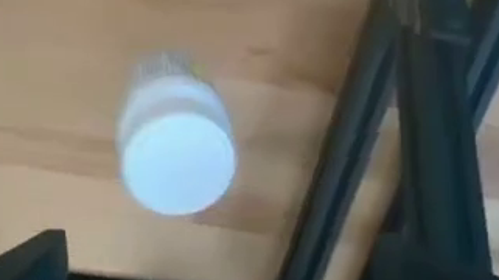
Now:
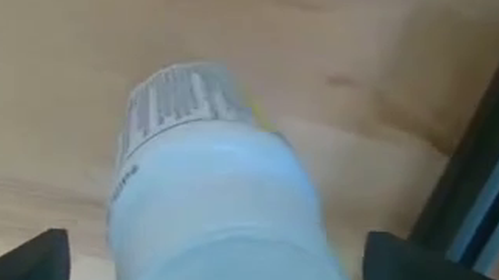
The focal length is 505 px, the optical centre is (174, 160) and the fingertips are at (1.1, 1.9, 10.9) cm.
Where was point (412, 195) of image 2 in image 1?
[317, 124]
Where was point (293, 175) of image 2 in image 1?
[214, 104]
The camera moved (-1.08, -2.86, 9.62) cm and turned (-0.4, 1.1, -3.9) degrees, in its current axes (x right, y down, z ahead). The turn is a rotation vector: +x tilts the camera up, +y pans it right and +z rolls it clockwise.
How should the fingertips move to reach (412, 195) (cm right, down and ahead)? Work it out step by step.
Match in image 1: (317, 124)
Lens distortion: small
Corrected for the turn = (317, 124) rotated by (0.4, -1.1, 3.9) degrees = (309, 130)
Disparity in x = 309 - 412 = -103 px
Pixels from centre = 309 - 174 = 135 px
Depth = (focal length * move right - pixels from centre * move ahead) / disparity = (505 * (-1.08) - 135 * 9.62) / (-103) = (-545.4 - 1298.7) / (-103) = -1844.1 / (-103) = 17.9 cm
Right of the camera = (x - centre x) * depth / focal length = (412 - 174) * 17.9 / 505 = 8.4 cm
Down from the camera = (y - centre y) * depth / focal length = (195 - 160) * 17.9 / 505 = 1.2 cm
Offset = (right, down, depth) - fingertips = (8.4, 1.2, 17.9) - (1.1, 1.9, 10.9) = (7.3, -0.7, 7.0) cm
Between the fingers? no
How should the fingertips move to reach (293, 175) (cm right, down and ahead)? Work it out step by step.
Match in image 1: (214, 104)
Lens distortion: small
Corrected for the turn = (214, 104) rotated by (0.4, -1.1, 3.9) degrees = (208, 103)
Disparity in x = 208 - 293 = -85 px
Pixels from centre = 208 - 174 = 34 px
Depth = (focal length * move right - pixels from centre * move ahead) / disparity = (505 * (-1.08) - 34 * 9.62) / (-85) = (-545.4 - 327.08) / (-85) = -872.48 / (-85) = 10.3 cm
Right of the camera = (x - centre x) * depth / focal length = (293 - 174) * 10.3 / 505 = 2.4 cm
Down from the camera = (y - centre y) * depth / focal length = (175 - 160) * 10.3 / 505 = 0.3 cm
Offset = (right, down, depth) - fingertips = (2.4, 0.3, 10.3) - (1.1, 1.9, 10.9) = (1.3, -1.6, -0.6) cm
Between the fingers? maybe
